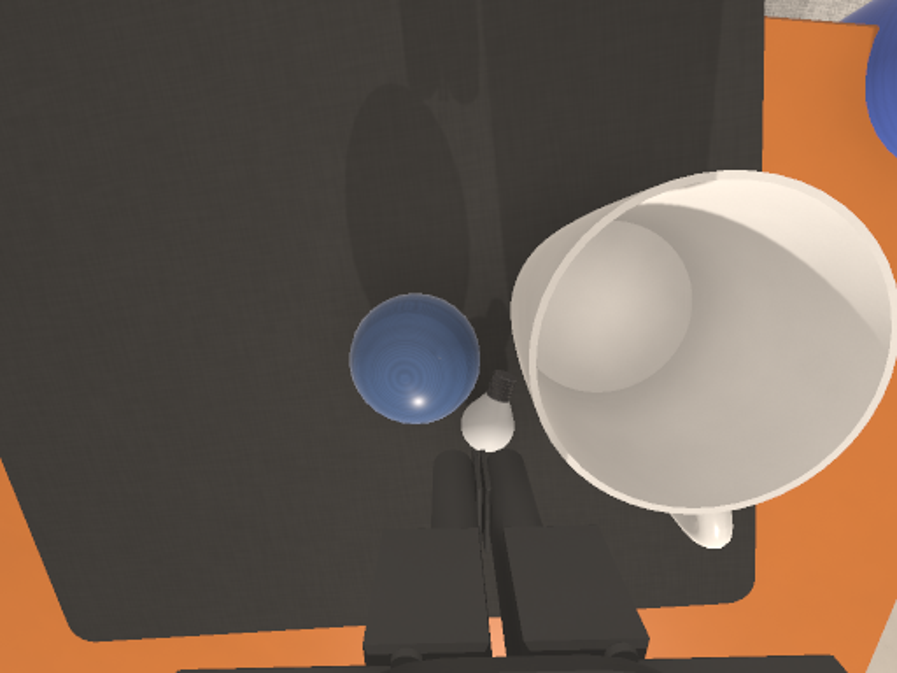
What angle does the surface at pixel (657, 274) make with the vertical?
About 90°.
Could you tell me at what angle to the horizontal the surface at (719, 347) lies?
About 87°.
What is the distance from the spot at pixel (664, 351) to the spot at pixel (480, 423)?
About 4 inches.
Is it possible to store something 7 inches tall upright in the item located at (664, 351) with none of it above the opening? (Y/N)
N.
